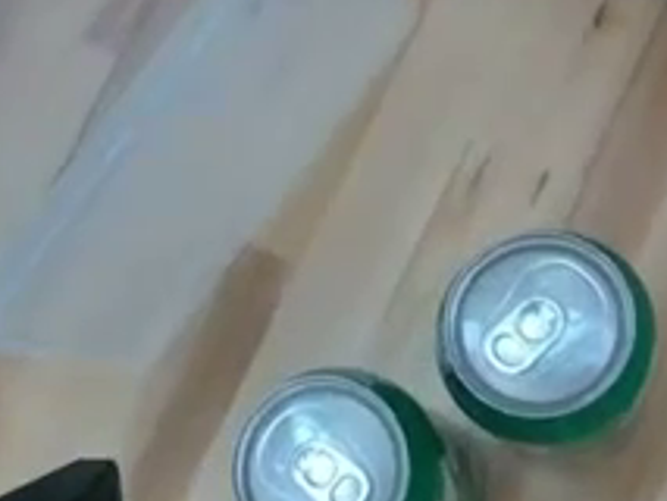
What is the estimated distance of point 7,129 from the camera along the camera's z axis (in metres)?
0.506

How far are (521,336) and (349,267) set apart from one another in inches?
6.27

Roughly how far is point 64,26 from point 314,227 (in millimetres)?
170

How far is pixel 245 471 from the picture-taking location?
30.1 centimetres

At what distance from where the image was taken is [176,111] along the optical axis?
12.82 inches

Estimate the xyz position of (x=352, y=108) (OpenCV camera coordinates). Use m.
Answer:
(0.009, -0.062, 0.458)

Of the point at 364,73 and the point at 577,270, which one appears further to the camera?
the point at 364,73

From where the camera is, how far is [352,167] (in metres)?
0.450

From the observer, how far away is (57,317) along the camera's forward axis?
0.355 m

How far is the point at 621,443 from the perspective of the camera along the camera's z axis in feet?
1.267

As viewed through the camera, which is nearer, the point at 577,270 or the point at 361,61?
the point at 577,270

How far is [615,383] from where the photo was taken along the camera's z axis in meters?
0.279

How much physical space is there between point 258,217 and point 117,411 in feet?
0.348

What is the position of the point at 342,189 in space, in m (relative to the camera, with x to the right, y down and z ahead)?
(0.005, -0.026, 0.448)

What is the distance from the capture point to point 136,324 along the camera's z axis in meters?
0.421

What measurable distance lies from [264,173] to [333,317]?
0.068m

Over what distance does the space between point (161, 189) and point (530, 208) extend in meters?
0.155

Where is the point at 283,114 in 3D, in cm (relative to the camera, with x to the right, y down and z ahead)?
(-2.0, -5.4, 41.9)

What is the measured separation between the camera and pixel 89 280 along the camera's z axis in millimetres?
353

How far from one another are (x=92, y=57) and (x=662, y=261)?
0.284 metres
